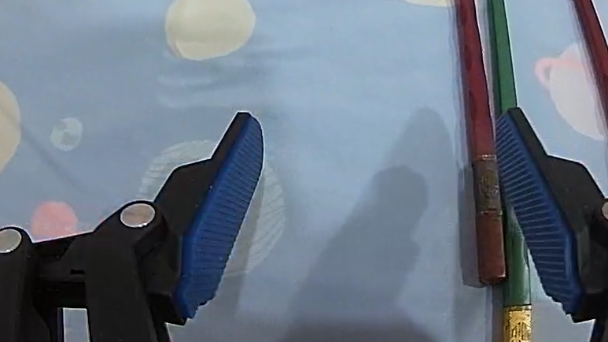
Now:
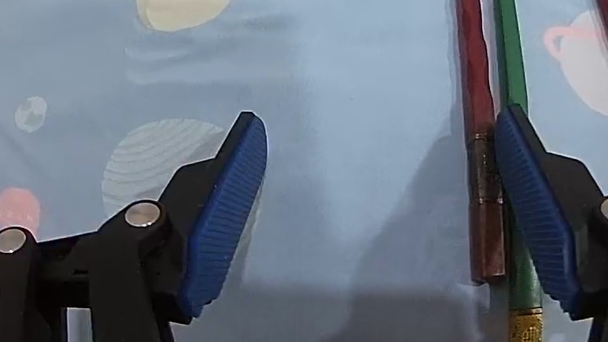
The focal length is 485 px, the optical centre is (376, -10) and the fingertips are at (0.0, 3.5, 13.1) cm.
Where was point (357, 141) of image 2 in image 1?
[370, 161]
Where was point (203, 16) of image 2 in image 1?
[228, 47]
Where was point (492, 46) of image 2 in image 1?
[490, 75]
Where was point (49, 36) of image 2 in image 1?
[82, 61]
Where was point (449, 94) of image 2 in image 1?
[452, 119]
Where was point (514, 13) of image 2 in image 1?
[507, 44]
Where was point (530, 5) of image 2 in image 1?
[523, 38]
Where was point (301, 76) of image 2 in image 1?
[318, 103]
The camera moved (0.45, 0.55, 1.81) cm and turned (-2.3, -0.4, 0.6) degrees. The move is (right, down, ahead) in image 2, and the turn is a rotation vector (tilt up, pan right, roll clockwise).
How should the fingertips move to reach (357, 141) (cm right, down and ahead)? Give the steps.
Same point in image 1: (370, 161)
Lens distortion: small
Without the rotation = (370, 161) rotated by (2.3, 0.4, -0.6) degrees = (375, 139)
Disparity in x = 375 - 357 = 18 px
Pixels from centre = 375 - 376 = -1 px
Depth = (focal length · move right - pixels from centre · move ahead) / disparity = (485 · 0.45 - (-1) · 1.81) / 18 = (218.25 - (-1.81)) / 18 = 220.06 / 18 = 12.2 cm
Right of the camera = (x - centre x) · depth / focal length = (357 - 376) · 12.2 / 485 = -0.5 cm
Down from the camera = (y - centre y) · depth / focal length = (141 - (-10)) · 12.2 / 485 = 3.8 cm
From the fingertips = (right, down, depth) - fingertips = (-0.5, 3.8, 12.2) - (0.0, 3.5, 13.1) = (-0.5, 0.3, -0.9) cm
Would closing now pinch that exact spot? yes
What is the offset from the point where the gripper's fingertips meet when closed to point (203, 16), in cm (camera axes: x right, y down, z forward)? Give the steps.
Same point in image 1: (228, 47)
Lens distortion: small
Without the rotation = (228, 47) rotated by (2.3, 0.4, -0.6) degrees = (233, 29)
Disparity in x = 233 - 203 = 30 px
Pixels from centre = 233 - 376 = -143 px
Depth = (focal length · move right - pixels from centre · move ahead) / disparity = (485 · 0.45 - (-143) · 1.81) / 30 = (218.25 - (-258.83)) / 30 = 477.08 / 30 = 15.9 cm
Right of the camera ≈ -6.0 cm
Down from the camera ≈ 0.9 cm
From the fingertips = (right, down, depth) - fingertips = (-6.0, 0.9, 15.9) - (0.0, 3.5, 13.1) = (-6.0, -2.6, 2.8) cm
Would closing now pinch that exact spot? no
